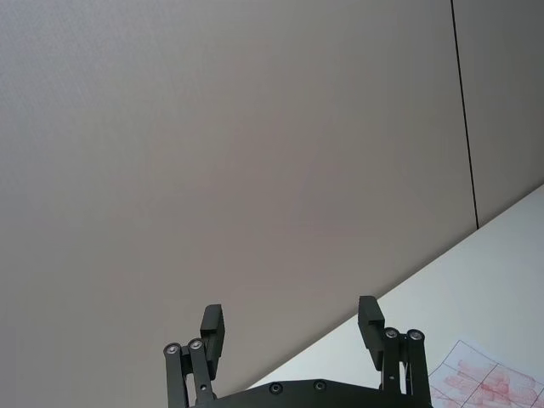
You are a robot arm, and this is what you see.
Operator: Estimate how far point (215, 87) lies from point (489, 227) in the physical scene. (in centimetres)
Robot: ~48.5 centimetres
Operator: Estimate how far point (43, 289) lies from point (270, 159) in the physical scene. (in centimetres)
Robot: ~22.8 centimetres
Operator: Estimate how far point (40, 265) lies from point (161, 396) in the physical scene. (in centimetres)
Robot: ~16.9 centimetres
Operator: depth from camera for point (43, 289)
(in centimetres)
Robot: ~26.3 centimetres
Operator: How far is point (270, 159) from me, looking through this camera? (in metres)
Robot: ~0.347 metres
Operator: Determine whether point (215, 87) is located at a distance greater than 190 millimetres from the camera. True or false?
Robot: True
